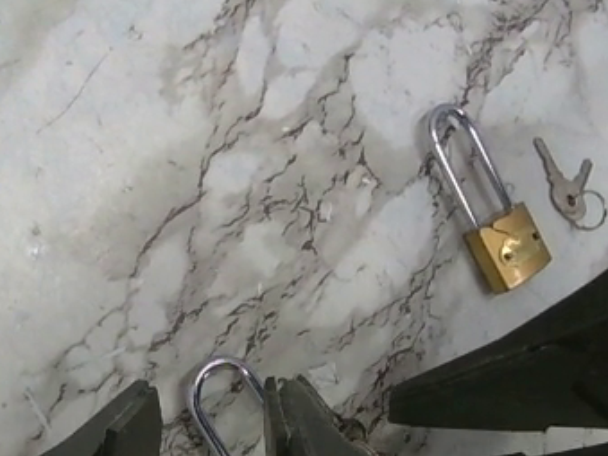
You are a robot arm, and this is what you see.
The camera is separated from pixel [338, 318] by 23.5 cm.
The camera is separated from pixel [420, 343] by 25.1 cm.
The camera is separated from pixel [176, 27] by 23.3 cm.
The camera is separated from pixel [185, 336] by 20.5 cm.
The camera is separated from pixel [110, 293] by 19.6 cm.
